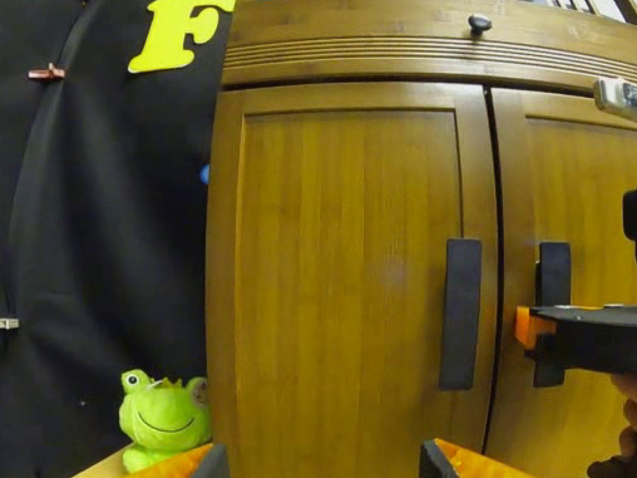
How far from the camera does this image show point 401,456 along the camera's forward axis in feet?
1.14

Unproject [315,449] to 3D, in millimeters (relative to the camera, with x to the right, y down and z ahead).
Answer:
(-4, 247, 363)

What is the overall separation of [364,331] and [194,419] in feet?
1.01

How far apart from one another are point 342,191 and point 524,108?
0.21 metres

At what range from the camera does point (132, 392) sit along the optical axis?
0.49 m

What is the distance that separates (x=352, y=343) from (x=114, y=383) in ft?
2.51

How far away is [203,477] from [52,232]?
940 mm

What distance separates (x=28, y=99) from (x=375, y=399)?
1069 millimetres

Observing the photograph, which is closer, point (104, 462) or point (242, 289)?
point (242, 289)

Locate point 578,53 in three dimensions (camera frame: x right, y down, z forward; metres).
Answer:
(0.299, -0.250, 0.346)

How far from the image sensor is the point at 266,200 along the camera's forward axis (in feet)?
1.26

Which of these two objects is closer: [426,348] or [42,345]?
[426,348]

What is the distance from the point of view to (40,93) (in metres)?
0.81

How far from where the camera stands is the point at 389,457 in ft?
1.15

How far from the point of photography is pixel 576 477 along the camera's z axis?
309 mm

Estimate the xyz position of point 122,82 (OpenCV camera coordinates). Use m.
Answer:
(-0.501, -0.463, 0.871)

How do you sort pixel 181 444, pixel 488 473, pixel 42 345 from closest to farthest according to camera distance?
pixel 488 473 → pixel 181 444 → pixel 42 345

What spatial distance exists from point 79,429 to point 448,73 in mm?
1156

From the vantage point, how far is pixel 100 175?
2.776 feet

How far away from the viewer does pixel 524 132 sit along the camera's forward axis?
348 mm

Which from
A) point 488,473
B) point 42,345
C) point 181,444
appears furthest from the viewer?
point 42,345

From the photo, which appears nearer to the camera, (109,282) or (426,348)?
(426,348)

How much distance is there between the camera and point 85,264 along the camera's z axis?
2.753 ft
